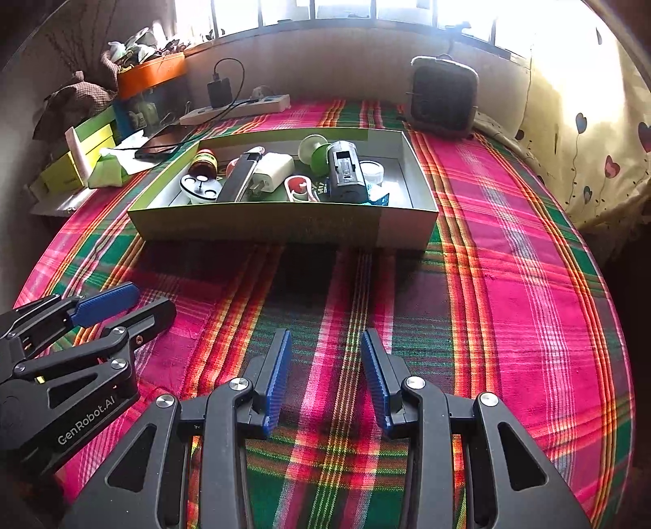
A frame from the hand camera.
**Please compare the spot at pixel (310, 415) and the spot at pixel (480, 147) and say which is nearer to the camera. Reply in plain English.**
That would be the spot at pixel (310, 415).

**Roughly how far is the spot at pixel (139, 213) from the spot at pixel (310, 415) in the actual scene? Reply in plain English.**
About 7.6 inches.

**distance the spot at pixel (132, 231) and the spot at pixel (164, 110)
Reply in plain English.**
I'd say 21.8 inches.

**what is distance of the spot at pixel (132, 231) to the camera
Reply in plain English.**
The spot at pixel (132, 231) sits about 7.9 inches away.

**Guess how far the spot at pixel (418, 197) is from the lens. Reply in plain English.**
7.1 inches, roughly.

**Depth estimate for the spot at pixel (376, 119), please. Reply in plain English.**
14.6 inches, roughly.

